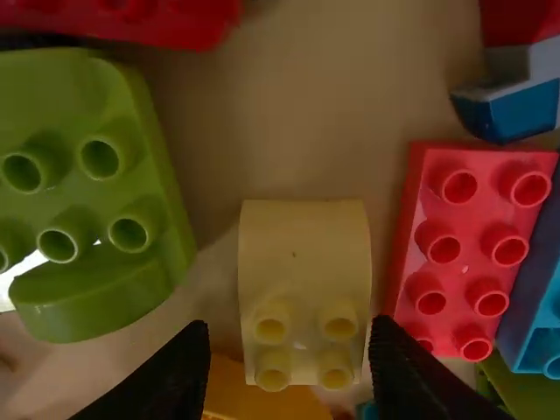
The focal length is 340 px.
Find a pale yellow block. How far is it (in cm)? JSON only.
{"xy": [304, 280], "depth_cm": 8.0}
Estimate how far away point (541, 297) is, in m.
0.086
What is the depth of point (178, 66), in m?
0.082
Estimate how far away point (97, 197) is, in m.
0.077
